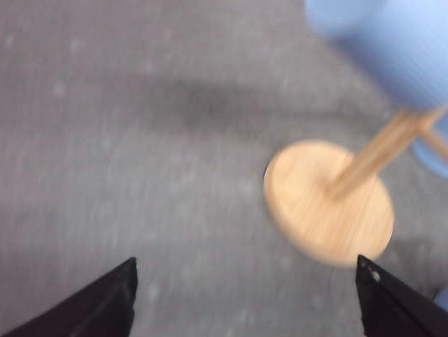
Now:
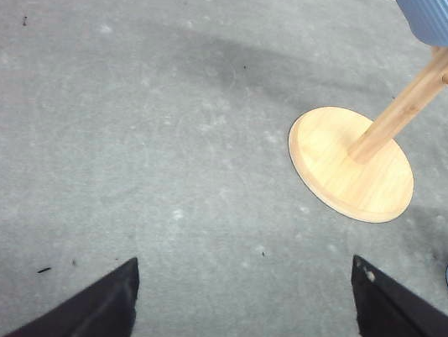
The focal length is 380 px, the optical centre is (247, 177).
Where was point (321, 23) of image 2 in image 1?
[287, 46]
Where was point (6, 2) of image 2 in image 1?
out of view
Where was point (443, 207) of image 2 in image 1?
[424, 235]
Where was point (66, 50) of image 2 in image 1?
[18, 121]
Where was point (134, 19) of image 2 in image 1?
[90, 72]
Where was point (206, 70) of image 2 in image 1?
[171, 119]
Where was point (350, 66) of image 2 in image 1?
[320, 90]
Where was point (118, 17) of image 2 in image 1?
[72, 72]
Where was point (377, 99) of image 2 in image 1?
[350, 123]
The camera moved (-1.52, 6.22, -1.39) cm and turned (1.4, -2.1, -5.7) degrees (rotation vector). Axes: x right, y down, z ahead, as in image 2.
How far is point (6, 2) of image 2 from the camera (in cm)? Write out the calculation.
Same point in image 1: out of view, so can't triangulate
Depth ≈ 39.2 cm
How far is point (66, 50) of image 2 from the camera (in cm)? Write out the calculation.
Same point in image 1: (18, 121)
Lens distortion: small
Corrected for the turn = (18, 121) rotated by (-1.4, 2.1, 5.7) degrees = (43, 110)
Disparity in y = 110 - 50 = 60 px
Pixels from centre = 110 - 177 = -67 px
Depth = (focal length × move down - pixels from centre × move ahead) / disparity = (380 × 6.22 - (-67) × (-1.39)) / 60 = (2363.6 - 93.13) / 60 = 2270.47 / 60 = 37.8 cm
